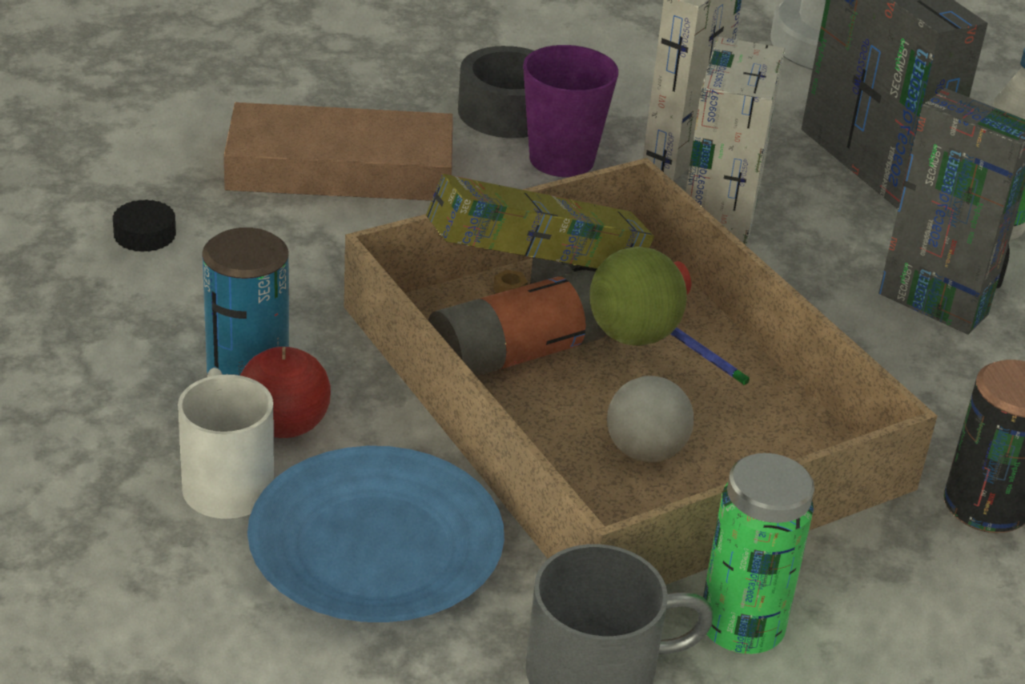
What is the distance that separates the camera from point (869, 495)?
1.404 metres

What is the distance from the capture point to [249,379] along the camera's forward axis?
1.357m

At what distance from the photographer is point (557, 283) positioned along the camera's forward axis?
151.3 cm

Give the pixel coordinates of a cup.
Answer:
(567,113)

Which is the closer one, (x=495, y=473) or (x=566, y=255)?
(x=495, y=473)

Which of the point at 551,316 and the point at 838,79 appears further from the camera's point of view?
the point at 838,79

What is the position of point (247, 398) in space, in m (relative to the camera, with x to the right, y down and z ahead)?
(-0.196, 0.042, 1.366)

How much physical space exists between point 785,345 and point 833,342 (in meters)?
0.067

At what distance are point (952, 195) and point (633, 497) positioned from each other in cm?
39.6

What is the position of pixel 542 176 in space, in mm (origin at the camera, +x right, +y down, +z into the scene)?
(29, -158, 1760)

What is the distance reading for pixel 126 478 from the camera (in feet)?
4.534

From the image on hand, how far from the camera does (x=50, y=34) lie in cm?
191.2

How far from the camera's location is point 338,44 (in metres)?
1.939

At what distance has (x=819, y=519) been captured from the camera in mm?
1387

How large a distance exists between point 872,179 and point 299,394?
669 millimetres

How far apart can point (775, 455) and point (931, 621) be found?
19.4 centimetres

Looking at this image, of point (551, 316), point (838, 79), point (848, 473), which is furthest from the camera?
point (838, 79)

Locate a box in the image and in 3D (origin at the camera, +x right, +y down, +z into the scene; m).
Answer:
[886, 80], at (0.349, -0.245, 1.725)

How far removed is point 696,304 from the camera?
160.6 cm
